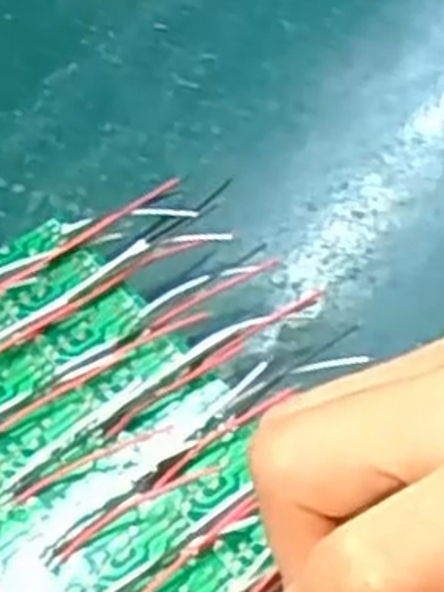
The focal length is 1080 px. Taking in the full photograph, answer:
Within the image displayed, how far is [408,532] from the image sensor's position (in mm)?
200

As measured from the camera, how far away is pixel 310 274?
12.75 inches

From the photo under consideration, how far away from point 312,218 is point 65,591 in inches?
5.50

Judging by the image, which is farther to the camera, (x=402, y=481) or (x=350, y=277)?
(x=350, y=277)

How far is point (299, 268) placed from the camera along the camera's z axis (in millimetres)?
324

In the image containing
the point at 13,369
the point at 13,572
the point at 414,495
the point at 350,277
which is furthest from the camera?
the point at 350,277

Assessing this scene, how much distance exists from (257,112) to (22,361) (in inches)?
5.05

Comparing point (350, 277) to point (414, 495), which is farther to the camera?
point (350, 277)

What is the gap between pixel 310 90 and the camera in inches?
14.61

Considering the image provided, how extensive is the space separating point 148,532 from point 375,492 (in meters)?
0.073

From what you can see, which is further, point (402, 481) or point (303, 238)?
point (303, 238)

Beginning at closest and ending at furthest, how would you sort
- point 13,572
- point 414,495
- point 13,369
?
point 414,495 < point 13,572 < point 13,369

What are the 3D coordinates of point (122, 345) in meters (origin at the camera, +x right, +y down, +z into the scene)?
(-0.027, 0.013, 0.293)

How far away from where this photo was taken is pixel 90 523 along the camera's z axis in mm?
266

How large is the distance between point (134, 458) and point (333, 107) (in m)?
0.150

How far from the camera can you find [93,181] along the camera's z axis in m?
0.344

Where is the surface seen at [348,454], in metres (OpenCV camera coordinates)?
(0.025, 0.031, 0.213)

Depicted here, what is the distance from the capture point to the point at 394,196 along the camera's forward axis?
34.4cm

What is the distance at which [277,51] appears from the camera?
1.255 feet

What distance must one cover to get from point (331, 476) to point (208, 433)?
0.071 meters

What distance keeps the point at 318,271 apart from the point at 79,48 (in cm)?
12.6

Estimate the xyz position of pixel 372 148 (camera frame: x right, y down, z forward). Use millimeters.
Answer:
(50, -49, 356)

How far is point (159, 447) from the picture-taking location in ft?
0.912
